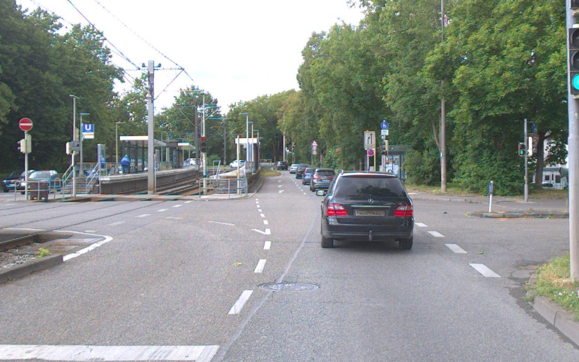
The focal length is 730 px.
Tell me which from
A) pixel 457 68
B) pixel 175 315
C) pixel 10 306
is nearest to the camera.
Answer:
pixel 175 315

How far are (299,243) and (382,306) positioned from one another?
269 inches

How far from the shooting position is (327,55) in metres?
66.6

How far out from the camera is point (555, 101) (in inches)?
1400

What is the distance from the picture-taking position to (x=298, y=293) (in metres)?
9.36

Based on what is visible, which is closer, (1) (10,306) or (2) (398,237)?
(1) (10,306)

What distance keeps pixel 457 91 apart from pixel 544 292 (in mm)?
31500

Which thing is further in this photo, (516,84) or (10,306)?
(516,84)

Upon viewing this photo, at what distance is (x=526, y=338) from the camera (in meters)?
6.71

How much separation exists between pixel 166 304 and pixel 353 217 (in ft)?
17.2

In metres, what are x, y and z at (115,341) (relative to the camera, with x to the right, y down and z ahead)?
(-1.56, 1.37, 6.73)

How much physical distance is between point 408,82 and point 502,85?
10.4 metres

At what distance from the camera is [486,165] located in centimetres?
3830

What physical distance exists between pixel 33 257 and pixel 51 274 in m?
2.10

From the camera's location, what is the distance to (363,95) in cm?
5927

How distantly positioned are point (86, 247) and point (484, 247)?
782 cm

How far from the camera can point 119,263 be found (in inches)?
473

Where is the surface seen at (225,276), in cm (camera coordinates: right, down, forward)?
(-92, 131, 1069)

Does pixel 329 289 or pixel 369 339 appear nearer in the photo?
pixel 369 339

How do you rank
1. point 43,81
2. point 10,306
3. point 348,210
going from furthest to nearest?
point 43,81
point 348,210
point 10,306

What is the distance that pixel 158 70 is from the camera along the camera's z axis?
44.1 metres

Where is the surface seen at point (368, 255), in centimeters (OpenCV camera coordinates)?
(144, 129, 1335)

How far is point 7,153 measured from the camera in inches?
3198
